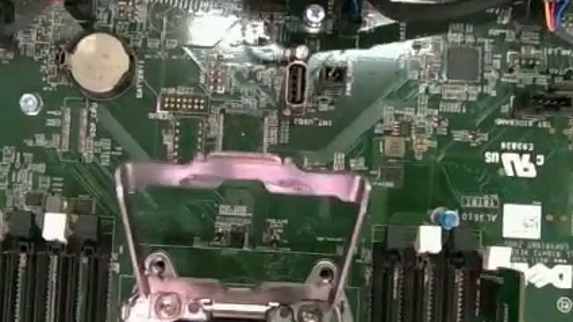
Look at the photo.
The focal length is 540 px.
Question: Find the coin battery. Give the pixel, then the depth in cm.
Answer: column 99, row 64, 17.6 centimeters

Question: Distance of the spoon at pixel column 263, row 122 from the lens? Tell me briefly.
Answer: This photo doesn't show any spoon.

